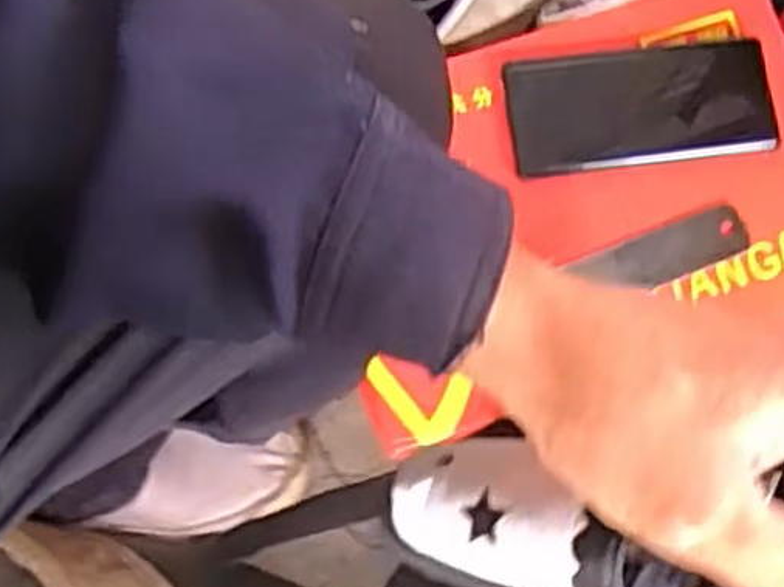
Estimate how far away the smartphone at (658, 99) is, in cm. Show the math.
Edges: (507, 122), (768, 87)
Actual size across the view ≈ 15.9 cm
Size in the image = √((768 − 507)² + (122 − 87)²) = 263 px
Focal length ≈ 1100 px
Depth = focal length × actual size / size in the image = 1100 × 15.9 / 263 = 66.5 cm
